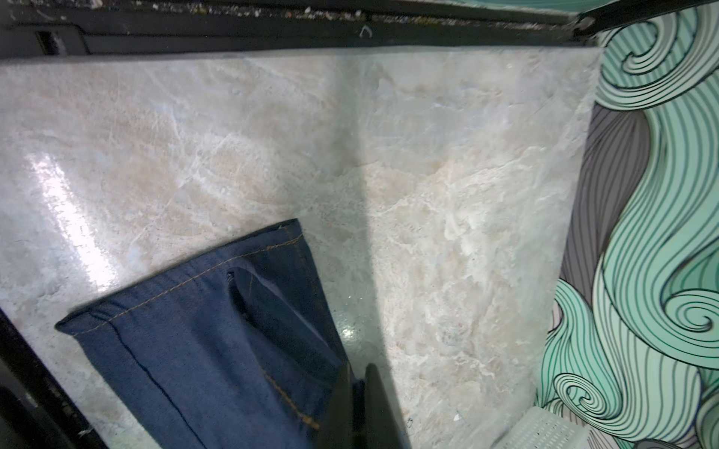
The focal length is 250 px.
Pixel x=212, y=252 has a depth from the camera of 189 millimeters.
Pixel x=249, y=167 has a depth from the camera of 189 millimeters.
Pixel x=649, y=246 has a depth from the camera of 434 millimeters.
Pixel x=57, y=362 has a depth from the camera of 163 millimeters.
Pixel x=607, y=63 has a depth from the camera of 416 millimeters.
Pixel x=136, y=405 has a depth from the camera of 188 millimeters.
